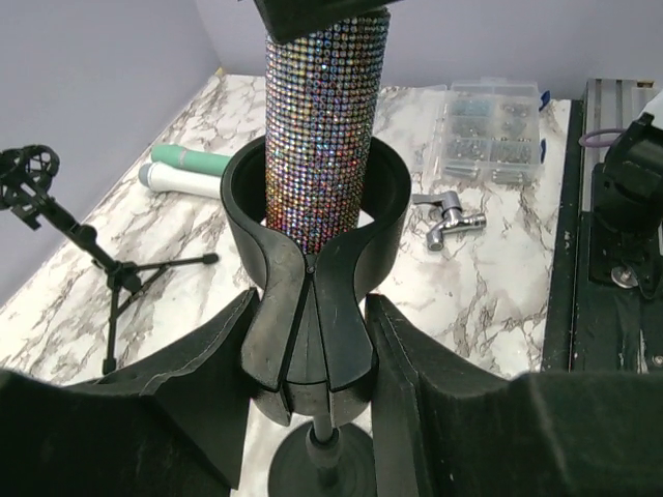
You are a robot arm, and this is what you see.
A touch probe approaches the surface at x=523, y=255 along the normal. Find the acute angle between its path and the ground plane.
90°

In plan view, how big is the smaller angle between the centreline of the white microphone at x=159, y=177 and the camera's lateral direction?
16°

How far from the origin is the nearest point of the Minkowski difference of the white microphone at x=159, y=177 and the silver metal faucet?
29.3 cm

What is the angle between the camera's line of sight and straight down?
38°

